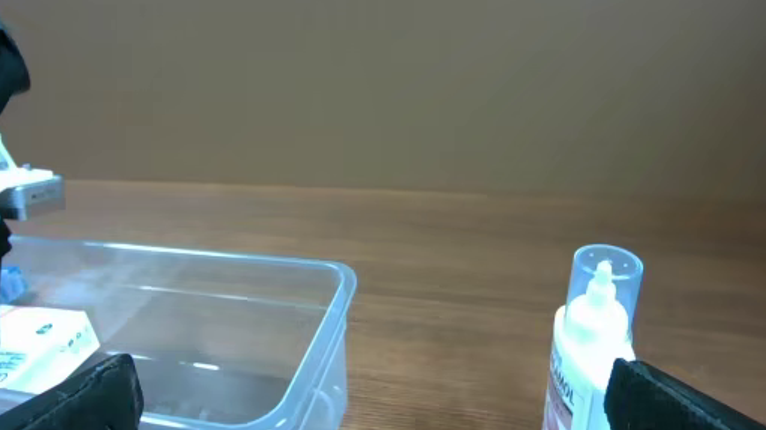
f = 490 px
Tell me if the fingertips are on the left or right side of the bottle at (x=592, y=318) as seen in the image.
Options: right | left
left
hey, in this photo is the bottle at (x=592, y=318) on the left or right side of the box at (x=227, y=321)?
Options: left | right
right
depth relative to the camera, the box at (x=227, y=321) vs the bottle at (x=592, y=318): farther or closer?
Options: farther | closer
farther
